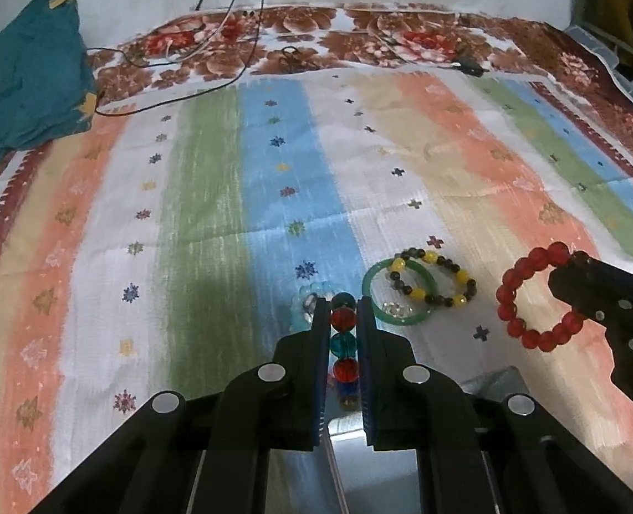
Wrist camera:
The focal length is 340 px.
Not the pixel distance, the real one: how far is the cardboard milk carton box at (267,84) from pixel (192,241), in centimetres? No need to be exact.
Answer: Can't see any cardboard milk carton box
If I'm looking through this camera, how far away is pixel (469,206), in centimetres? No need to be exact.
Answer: 38
